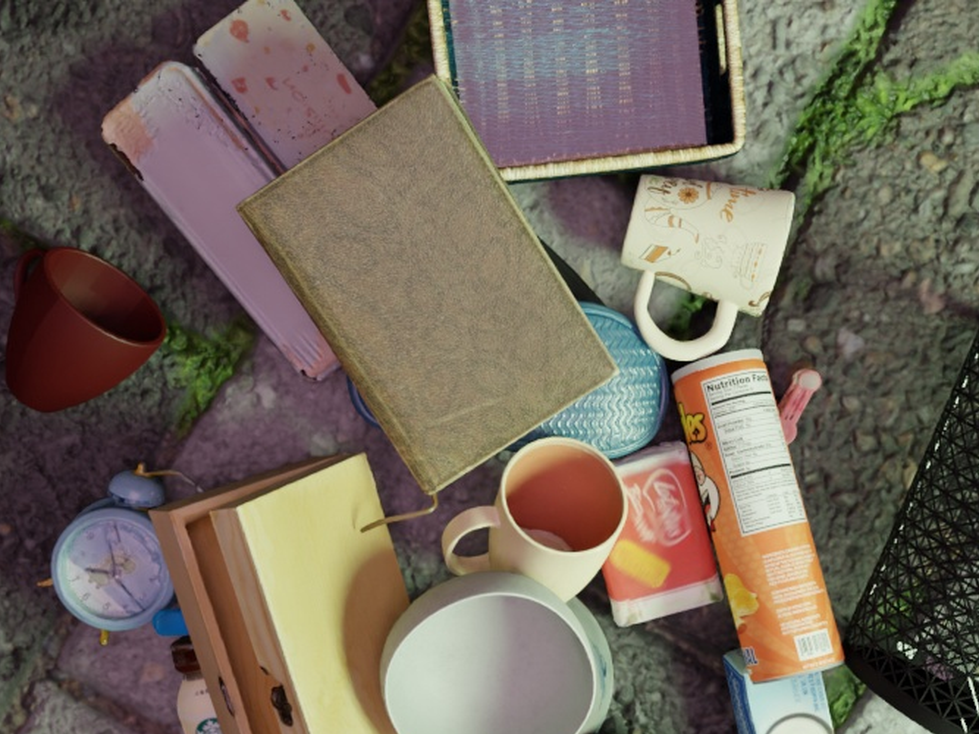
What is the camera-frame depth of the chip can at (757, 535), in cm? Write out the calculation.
Edge pixels: (715, 353), (799, 675)
True span parallel to the image plane ≈ 21.8 cm
Span in the image = √((799 - 715)² + (675 - 353)²) = 333 px
Focal length ≈ 1350 px
Depth = focal length × true span / span in the image = 1350 × 21.8 / 333 = 88.4 cm
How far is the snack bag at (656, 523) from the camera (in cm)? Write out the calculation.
Edge pixels: (630, 456), (672, 614)
True span parallel to the image plane ≈ 11.2 cm
Span in the image = √((672 - 630)² + (614 - 456)²) = 163 px
Depth = focal length × true span / span in the image = 1350 × 11.2 / 163 = 92.8 cm
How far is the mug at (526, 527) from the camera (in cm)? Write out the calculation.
Edge pixels: (583, 442), (456, 575)
True span parallel to the image plane ≈ 11.9 cm
Span in the image = √((583 - 456)² + (575 - 442)²) = 184 px
Depth = focal length × true span / span in the image = 1350 × 11.9 / 184 = 87.3 cm
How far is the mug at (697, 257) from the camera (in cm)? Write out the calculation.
Edge pixels: (689, 178), (689, 362)
True span parallel to the image plane ≈ 11.9 cm
Span in the image = 362 - 178 = 184 px
Depth = focal length × true span / span in the image = 1350 × 11.9 / 184 = 87.3 cm
